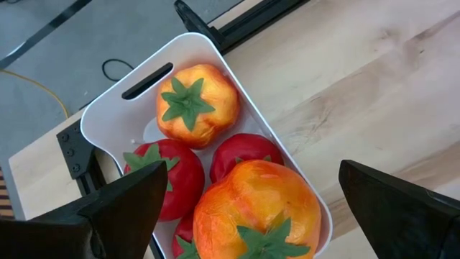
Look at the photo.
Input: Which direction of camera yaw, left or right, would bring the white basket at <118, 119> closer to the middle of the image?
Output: left
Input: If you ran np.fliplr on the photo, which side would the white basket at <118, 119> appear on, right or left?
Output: right
